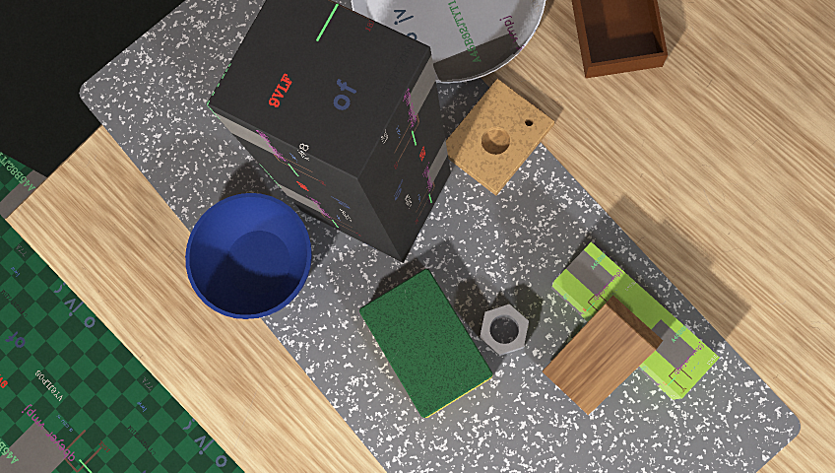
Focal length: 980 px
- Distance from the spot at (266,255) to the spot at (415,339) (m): 0.133
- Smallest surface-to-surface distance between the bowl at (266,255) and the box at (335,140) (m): 0.004
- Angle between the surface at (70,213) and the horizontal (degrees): 0
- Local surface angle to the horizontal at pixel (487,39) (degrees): 0
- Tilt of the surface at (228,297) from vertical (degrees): 41
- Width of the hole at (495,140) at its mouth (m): 0.022
